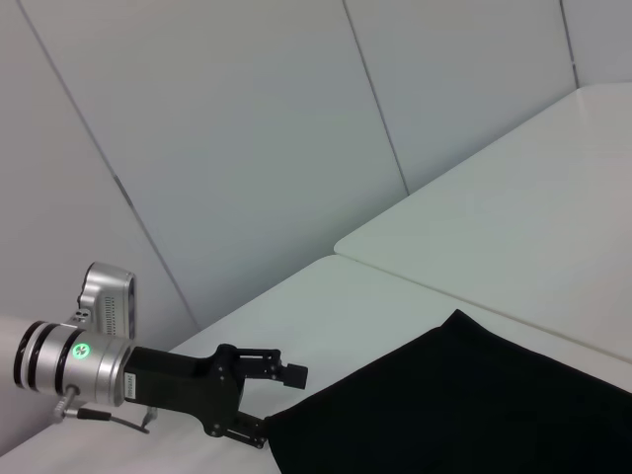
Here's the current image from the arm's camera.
**what depth is the point at (110, 131) at
Give it in m.**
0.761

**what is distance of the point at (382, 37) to the camera
Give it in m.**
0.889

**Depth estimate for the point at (488, 346), please. Give it in m.**
0.548

